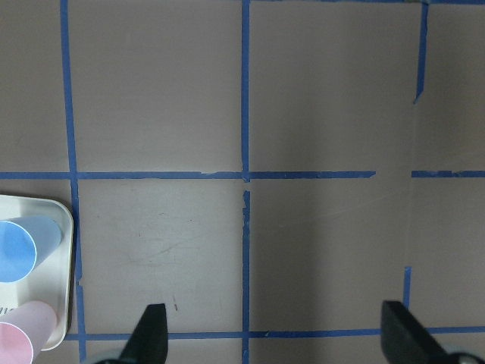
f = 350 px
Depth-wise, along the approach, the cup located at column 35, row 239 lies in front of the fingers by 10.3 inches.
The horizontal offset in the image from the tool tip to the cup located at column 35, row 239 is 10.4 inches left.
